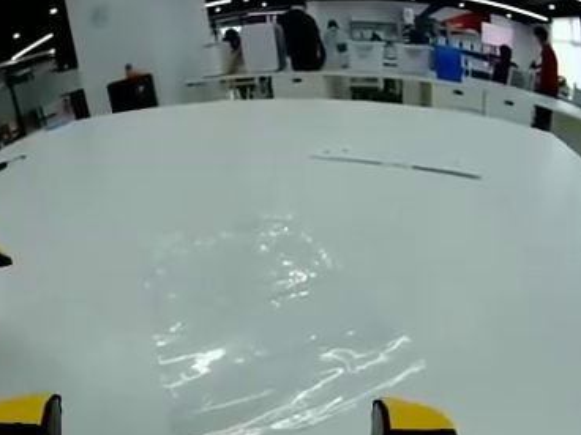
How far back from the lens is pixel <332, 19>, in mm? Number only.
5488
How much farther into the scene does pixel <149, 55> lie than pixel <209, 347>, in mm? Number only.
2108
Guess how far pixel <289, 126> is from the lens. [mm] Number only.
768
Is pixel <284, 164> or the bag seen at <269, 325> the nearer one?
bag seen at <269, 325>
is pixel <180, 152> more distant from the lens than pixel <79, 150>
no
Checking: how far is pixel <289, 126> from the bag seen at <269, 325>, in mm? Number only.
605
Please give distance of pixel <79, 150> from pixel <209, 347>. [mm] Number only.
821
